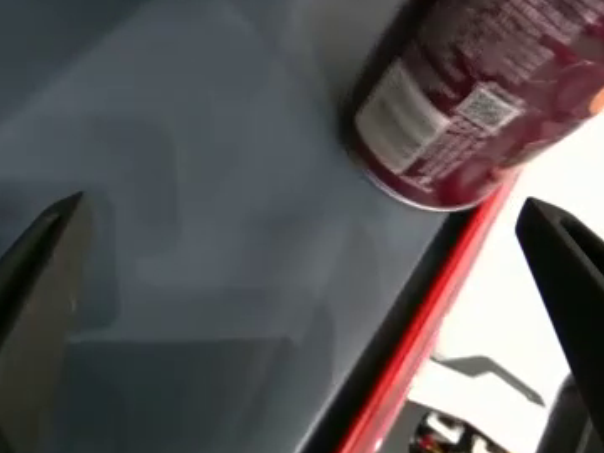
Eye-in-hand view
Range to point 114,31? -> 18.3 centimeters.
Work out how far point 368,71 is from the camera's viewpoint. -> 18.7 centimeters.
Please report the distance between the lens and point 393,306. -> 18.4 centimeters.
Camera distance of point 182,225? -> 16.4 centimeters.
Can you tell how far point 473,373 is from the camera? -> 103.2 centimeters.
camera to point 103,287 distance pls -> 15.2 centimeters.
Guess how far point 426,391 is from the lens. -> 97.8 centimeters.
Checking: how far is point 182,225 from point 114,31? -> 7.3 centimeters.
